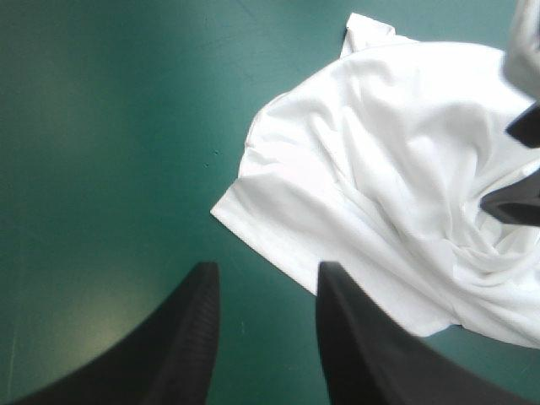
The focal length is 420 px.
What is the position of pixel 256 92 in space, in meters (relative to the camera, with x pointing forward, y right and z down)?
(0.376, -0.010, -0.081)

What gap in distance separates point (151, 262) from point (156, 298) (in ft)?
0.095

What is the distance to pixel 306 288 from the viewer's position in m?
0.342

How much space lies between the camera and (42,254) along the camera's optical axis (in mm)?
352

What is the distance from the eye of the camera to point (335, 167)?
0.361 metres

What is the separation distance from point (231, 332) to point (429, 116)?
0.249 metres

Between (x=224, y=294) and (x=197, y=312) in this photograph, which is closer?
(x=197, y=312)

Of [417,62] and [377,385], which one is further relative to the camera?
[417,62]

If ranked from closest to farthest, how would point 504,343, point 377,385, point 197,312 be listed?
1. point 377,385
2. point 197,312
3. point 504,343

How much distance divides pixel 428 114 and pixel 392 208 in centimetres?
9.1

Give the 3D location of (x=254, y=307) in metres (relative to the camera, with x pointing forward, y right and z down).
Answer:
(0.340, -0.010, 0.103)

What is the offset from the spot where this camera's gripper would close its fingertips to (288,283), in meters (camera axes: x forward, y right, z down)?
(0.223, 0.017, 0.052)

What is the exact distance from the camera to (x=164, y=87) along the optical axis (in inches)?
14.90

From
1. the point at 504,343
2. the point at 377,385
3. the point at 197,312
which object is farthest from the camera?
the point at 504,343

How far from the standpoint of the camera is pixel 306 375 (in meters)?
0.329

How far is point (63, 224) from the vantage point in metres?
0.356

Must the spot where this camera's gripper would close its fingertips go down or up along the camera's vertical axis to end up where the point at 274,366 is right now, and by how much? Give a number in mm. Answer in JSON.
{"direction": "down", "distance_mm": 115}

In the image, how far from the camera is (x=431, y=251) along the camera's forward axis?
13.58 inches

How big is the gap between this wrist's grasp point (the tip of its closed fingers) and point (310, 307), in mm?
233

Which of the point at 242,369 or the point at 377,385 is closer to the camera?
the point at 377,385

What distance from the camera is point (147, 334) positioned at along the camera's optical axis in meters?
0.079

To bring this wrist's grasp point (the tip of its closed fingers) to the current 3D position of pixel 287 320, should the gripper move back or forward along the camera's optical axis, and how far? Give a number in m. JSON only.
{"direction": "forward", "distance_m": 0.218}

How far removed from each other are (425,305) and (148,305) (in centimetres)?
22.4

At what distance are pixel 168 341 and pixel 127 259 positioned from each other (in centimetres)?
29.2

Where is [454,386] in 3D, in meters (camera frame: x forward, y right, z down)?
(0.062, 0.028, 0.030)

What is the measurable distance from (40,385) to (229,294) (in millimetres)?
164

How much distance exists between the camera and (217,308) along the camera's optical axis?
0.371 feet
